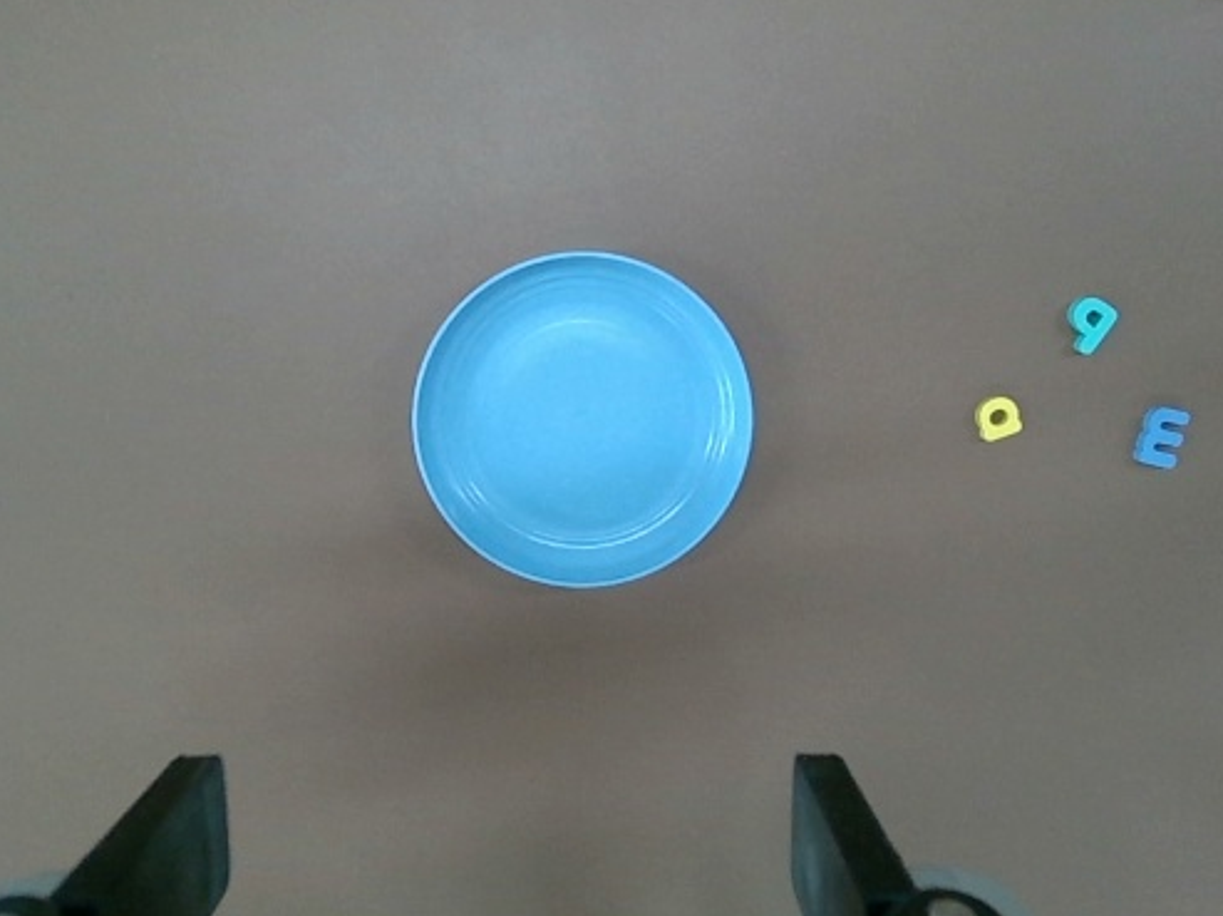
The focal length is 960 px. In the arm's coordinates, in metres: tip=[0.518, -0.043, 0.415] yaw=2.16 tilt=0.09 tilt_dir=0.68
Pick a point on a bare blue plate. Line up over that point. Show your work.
Bare blue plate: at (584, 420)
Spot straight below the gripper: (550, 395)
Error right in the picture: about 0.021 m
Error up in the picture: about -0.016 m
Picture right, in the arm's axes = (cos(yaw), sin(yaw)) = (cos(2.16), sin(2.16)) = (-0.556, 0.831)
Picture up, in the arm's axes = (-sin(yaw), cos(yaw)) = (-0.831, -0.556)
Move = error right * picture right + error up * picture up = 0.021 * (-0.556, 0.831) + (-0.016) * (-0.831, -0.556) = (0.002, 0.026) m
Target = tip + move = (0.518, -0.043) + (0.002, 0.026) = (0.520, -0.017) m
Length of the move = sqrt(0.002^2 + 0.026^2) = 0.026 m
Already lined up (within 0.02 m)? 0.026 >= 0.02, so no
